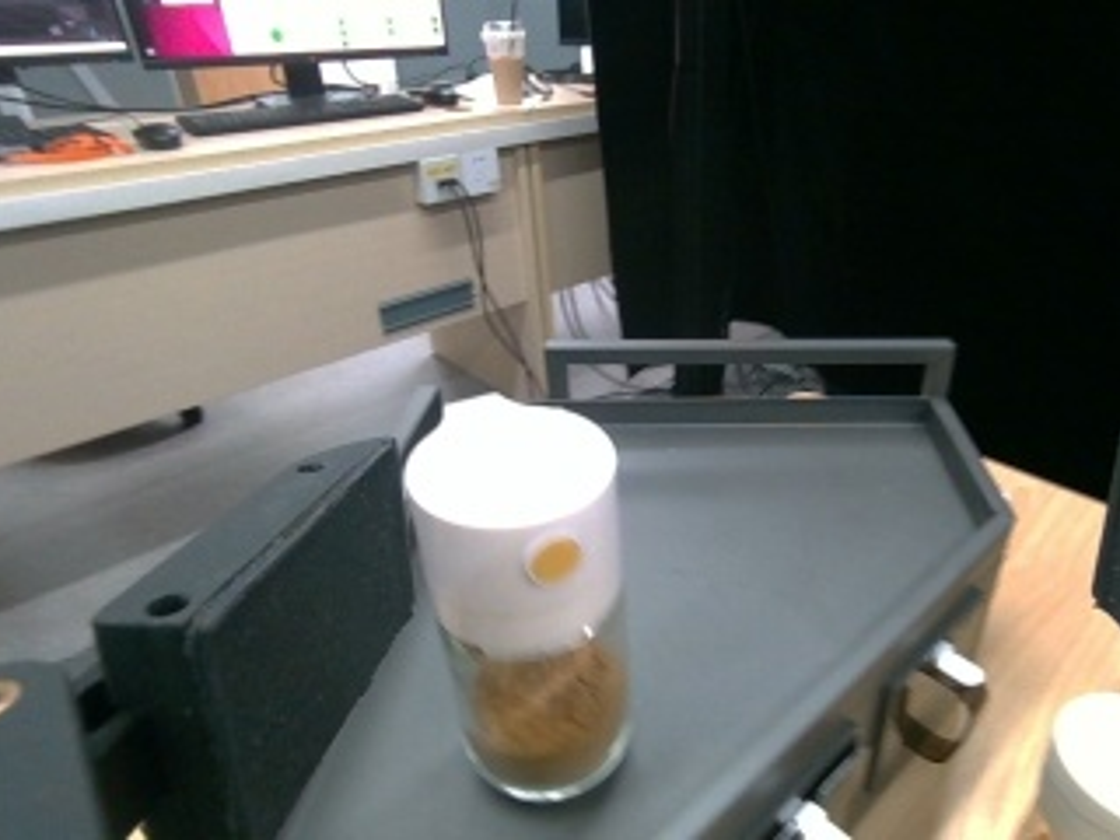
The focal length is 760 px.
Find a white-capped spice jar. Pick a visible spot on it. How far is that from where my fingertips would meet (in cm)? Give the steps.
Where the fingertips would meet: pixel (737, 472), depth ≈ 11.4 cm
White-capped spice jar: pixel (519, 607), depth ≈ 19.7 cm
Ahead = object depth - fingertip depth = 19.7 - 11.4 = 8.3 cm
Right of the fingertips ≈ -4.9 cm
Down from the fingertips ≈ 4.1 cm
Straight-line distance = √(ahead² + right² + down²) = √(8.3² + (-4.9)² + 4.1²) = 10.5 cm
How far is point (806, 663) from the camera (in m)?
0.299
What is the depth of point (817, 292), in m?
1.411
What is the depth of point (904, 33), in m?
1.099
